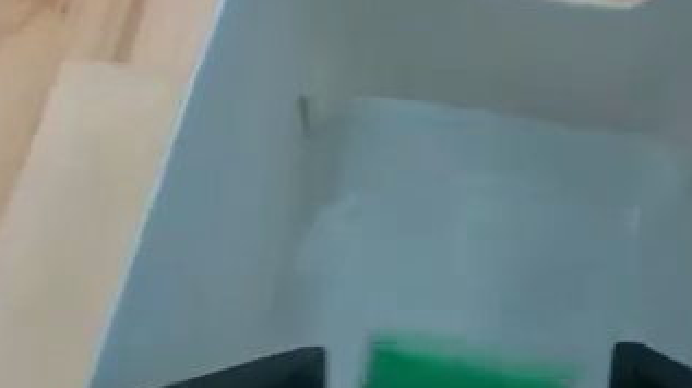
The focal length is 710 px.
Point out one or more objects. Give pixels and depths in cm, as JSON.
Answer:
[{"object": "white plastic tray", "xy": [217, 203], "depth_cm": 15.3}]

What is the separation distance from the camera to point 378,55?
8.53 inches

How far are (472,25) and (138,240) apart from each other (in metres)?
0.121

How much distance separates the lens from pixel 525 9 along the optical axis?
194 millimetres

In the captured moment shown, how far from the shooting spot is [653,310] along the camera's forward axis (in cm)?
19.6

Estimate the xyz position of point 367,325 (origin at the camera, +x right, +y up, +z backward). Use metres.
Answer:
(0.006, -0.037, -0.197)

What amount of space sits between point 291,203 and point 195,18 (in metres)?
0.089

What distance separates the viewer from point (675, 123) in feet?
0.695

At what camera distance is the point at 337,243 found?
0.210 m

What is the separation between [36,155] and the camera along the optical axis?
0.230 m

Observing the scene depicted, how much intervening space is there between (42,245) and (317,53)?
9.8cm

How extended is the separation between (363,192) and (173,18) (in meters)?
0.097

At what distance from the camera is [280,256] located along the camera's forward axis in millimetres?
202

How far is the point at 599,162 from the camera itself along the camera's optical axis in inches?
8.69

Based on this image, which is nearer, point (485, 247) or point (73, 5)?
point (485, 247)

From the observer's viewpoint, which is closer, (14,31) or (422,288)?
(422,288)

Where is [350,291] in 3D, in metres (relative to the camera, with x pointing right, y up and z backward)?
(0.002, -0.028, -0.203)
